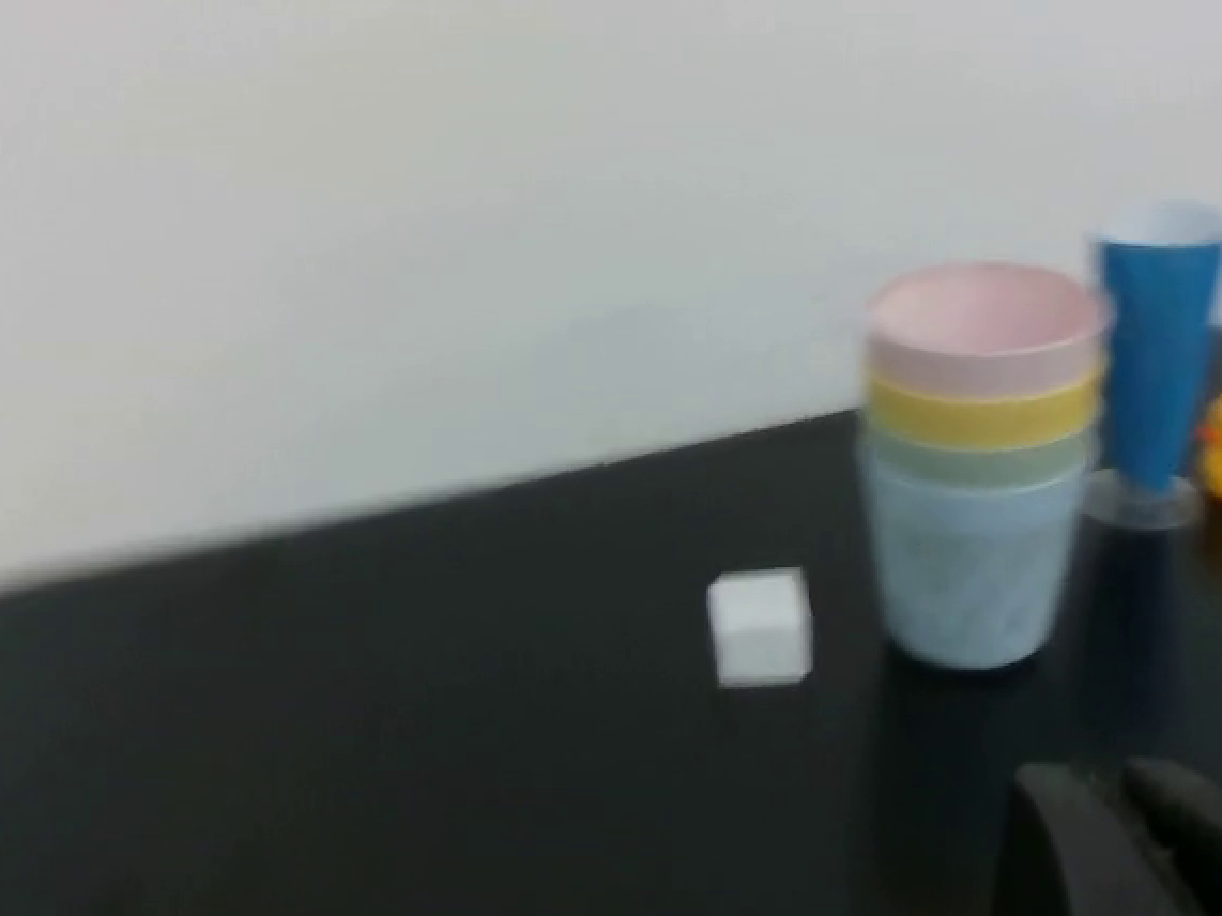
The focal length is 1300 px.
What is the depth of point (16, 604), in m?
0.604
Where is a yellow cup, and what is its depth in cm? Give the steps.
Pixel: (1039, 418)
Edges: (872, 413), (1099, 408)
Span in the image = sqrt((1099 - 872)**2 + (413 - 408)**2) = 227 px
Real span ~ 7.4 cm
Distance from the camera = focal length * real span / span in the image = 1300 * 7.4 / 227 = 42.4 cm
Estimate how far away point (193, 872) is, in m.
0.439
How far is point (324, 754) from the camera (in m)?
0.488
